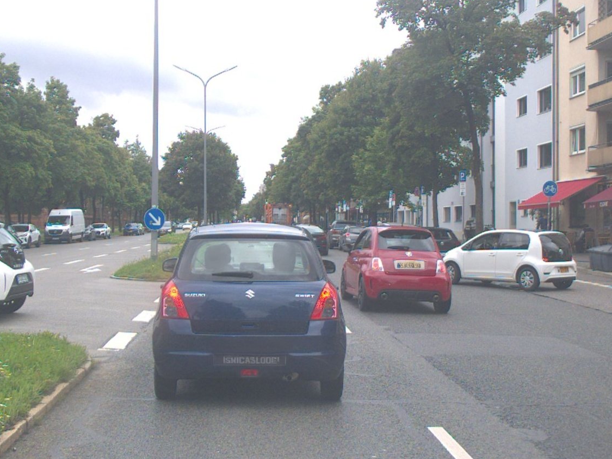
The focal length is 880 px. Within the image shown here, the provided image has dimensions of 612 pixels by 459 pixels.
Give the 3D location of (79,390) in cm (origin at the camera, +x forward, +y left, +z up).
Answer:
(787, 204, -139)

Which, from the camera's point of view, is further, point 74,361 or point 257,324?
point 74,361

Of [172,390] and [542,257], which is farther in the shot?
[542,257]

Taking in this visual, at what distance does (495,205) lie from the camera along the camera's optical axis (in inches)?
2282

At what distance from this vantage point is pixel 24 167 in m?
53.6

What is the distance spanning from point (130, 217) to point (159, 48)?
14.9 ft

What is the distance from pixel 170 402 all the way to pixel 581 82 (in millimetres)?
40496

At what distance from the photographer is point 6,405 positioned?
19.6 ft

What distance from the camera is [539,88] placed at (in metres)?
49.1

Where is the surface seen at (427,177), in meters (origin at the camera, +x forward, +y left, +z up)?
(39.56, -5.43, 2.23)

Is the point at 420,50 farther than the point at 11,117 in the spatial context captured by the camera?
No

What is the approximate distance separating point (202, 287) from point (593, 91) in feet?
121

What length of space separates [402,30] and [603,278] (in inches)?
475

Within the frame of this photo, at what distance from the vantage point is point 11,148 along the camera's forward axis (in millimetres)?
52819

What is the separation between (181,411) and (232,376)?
48cm

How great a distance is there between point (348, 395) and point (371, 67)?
51.7 metres

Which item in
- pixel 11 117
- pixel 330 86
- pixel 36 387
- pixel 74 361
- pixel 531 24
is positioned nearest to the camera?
pixel 36 387

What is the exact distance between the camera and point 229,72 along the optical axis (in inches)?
2124

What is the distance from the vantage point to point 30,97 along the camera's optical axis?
182ft

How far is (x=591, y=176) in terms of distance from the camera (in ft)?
137

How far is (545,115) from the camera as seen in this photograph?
158 ft

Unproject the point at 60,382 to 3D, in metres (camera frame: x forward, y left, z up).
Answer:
(7.52, 2.12, -1.26)

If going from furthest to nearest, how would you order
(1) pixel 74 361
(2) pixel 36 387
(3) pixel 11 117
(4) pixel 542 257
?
1. (3) pixel 11 117
2. (4) pixel 542 257
3. (1) pixel 74 361
4. (2) pixel 36 387
